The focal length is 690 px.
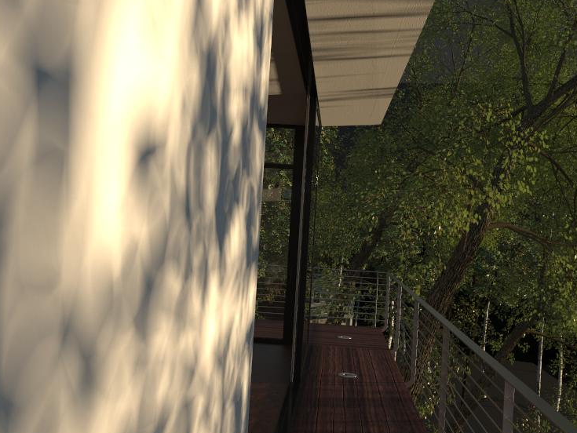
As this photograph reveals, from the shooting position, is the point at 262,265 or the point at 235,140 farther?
the point at 262,265

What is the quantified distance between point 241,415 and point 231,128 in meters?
0.34

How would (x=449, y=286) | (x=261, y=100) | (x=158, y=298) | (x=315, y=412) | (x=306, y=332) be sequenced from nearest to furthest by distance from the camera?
(x=158, y=298) → (x=261, y=100) → (x=315, y=412) → (x=306, y=332) → (x=449, y=286)

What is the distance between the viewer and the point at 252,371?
20.8ft

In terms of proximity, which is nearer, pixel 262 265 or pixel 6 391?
pixel 6 391

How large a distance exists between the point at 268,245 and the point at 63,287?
25.1ft

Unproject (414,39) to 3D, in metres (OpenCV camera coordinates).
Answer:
(0.84, -1.18, 4.59)

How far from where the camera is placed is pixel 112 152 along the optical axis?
0.28 m

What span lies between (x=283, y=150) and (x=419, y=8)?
160 inches

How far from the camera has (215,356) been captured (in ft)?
1.83

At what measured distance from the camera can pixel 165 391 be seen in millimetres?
390

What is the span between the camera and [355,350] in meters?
7.68

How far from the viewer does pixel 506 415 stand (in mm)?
2902

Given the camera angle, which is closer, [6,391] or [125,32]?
[6,391]

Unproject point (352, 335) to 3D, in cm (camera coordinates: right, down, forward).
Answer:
(81, 150, 874)

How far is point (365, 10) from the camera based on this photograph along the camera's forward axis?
12.5 feet

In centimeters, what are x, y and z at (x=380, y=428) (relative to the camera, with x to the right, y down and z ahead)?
(62, 144, 472)

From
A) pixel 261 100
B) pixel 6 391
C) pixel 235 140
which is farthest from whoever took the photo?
pixel 261 100

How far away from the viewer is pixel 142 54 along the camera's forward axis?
0.31 meters

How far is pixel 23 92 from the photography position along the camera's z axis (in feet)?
0.64

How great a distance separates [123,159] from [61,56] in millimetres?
75

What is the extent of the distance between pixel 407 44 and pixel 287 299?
3.87 m

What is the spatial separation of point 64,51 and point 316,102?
19.4 ft
